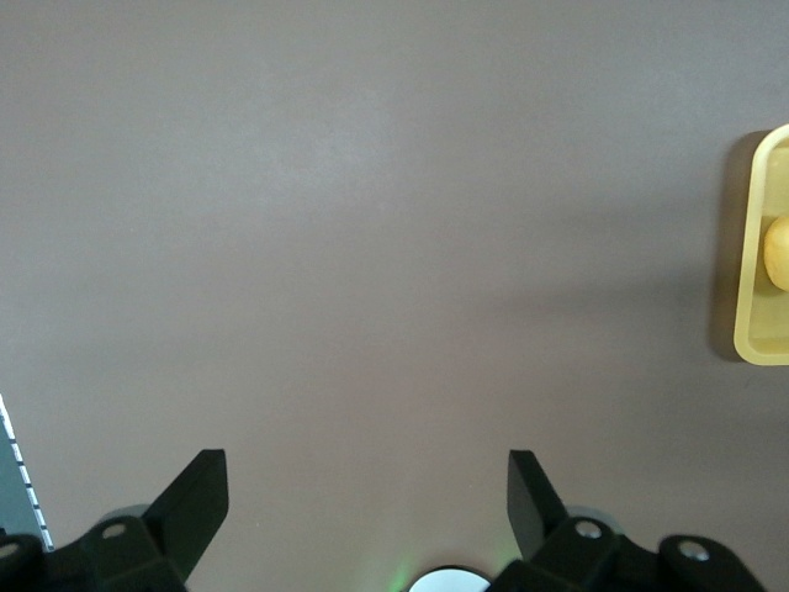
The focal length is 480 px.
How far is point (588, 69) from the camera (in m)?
0.510
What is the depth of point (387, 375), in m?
0.627
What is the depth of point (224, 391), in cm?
66.8
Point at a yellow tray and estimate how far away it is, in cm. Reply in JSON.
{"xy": [762, 302], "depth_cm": 53.9}
